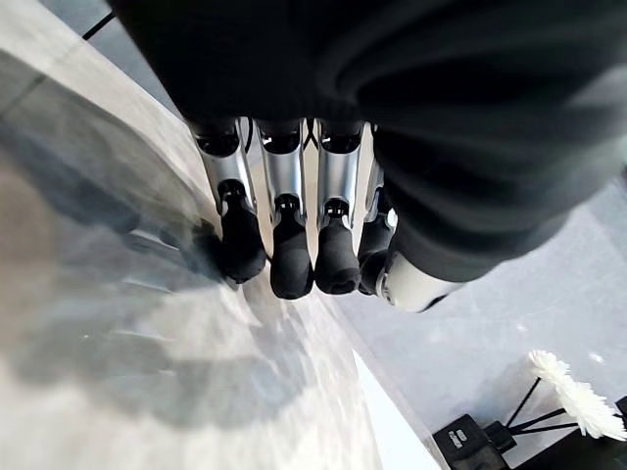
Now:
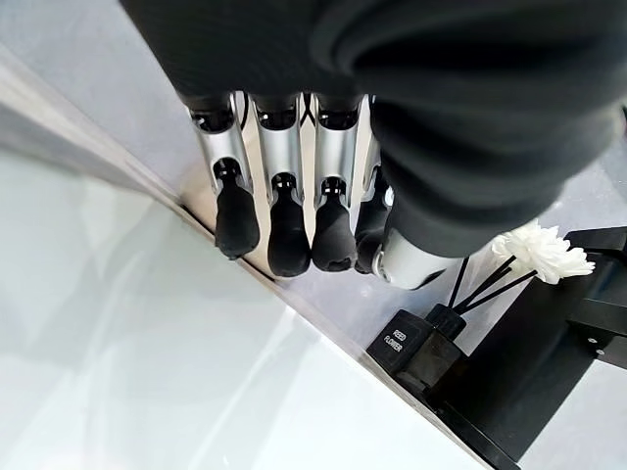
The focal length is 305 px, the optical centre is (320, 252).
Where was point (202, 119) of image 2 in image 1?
on the gripper
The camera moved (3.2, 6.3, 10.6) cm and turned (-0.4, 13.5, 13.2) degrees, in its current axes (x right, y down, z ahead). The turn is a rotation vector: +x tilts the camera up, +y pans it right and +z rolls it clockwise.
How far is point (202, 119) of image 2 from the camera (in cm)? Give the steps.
Match in image 1: it moves with the camera, so can't triangulate
Depth ≈ 11.5 cm
